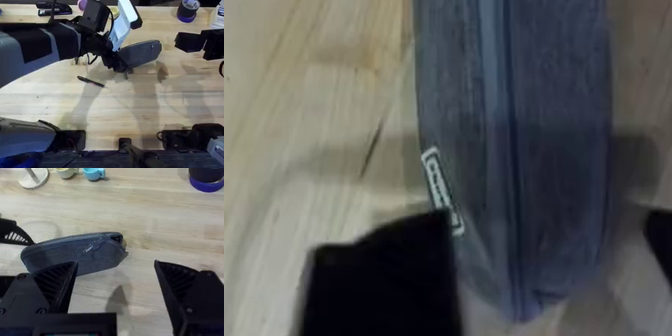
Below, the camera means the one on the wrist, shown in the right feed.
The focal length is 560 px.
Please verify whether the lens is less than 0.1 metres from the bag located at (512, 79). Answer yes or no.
No.
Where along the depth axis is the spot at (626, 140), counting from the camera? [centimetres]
Around 27.4 centimetres.
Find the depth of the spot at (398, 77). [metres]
Around 0.282 metres.
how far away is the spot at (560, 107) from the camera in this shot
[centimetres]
Around 19.8 centimetres.
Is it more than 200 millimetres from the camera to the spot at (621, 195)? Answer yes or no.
Yes.
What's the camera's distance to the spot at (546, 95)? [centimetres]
Around 19.4 centimetres.
